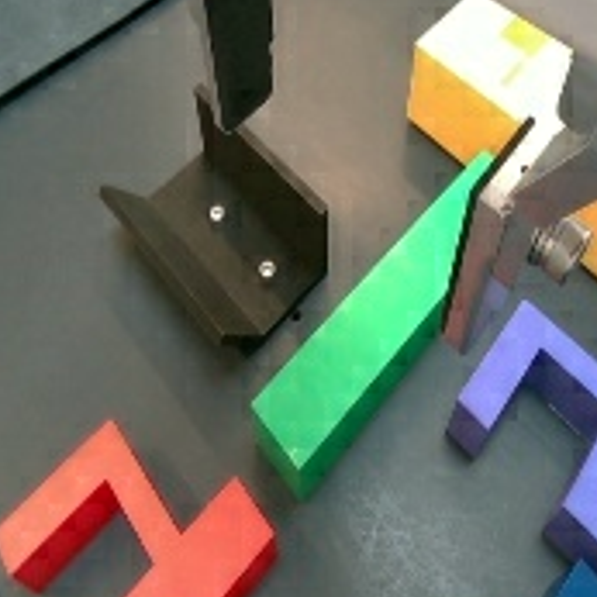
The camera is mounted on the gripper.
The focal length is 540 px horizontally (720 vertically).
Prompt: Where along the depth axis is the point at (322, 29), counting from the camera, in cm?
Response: 46.4 cm

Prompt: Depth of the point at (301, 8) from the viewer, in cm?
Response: 47.8 cm

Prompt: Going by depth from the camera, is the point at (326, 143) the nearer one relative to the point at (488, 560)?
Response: No

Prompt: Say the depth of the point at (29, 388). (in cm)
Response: 32.2 cm

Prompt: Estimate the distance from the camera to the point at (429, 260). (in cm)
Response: 30.9 cm

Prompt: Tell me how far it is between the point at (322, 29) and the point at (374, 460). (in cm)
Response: 29.5 cm

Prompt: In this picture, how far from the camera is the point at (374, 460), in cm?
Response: 29.6 cm

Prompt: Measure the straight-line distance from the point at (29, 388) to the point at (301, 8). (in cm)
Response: 32.4 cm

